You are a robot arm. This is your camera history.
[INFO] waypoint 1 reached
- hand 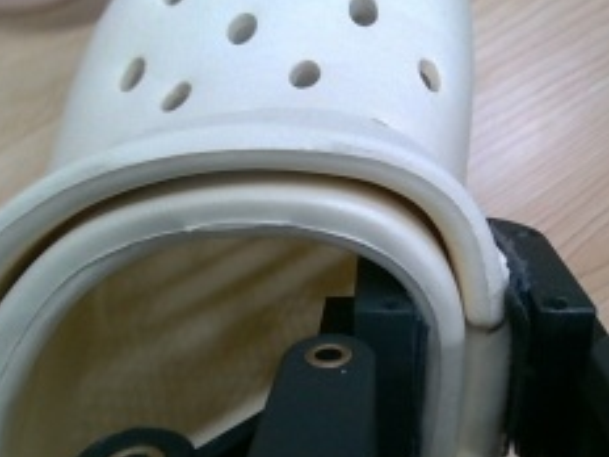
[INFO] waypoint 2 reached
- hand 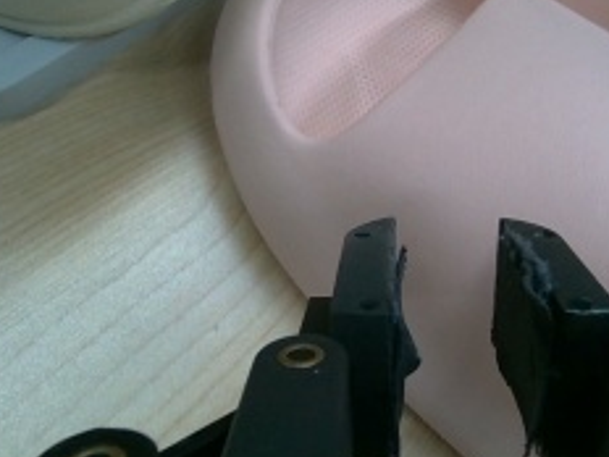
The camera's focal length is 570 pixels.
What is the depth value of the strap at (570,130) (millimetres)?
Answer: 120 mm
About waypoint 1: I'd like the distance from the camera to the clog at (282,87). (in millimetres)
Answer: 96 mm
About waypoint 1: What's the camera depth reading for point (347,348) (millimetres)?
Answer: 75 mm
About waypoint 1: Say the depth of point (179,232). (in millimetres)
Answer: 82 mm
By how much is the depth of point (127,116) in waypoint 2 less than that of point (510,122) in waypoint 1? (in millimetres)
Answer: 33 mm
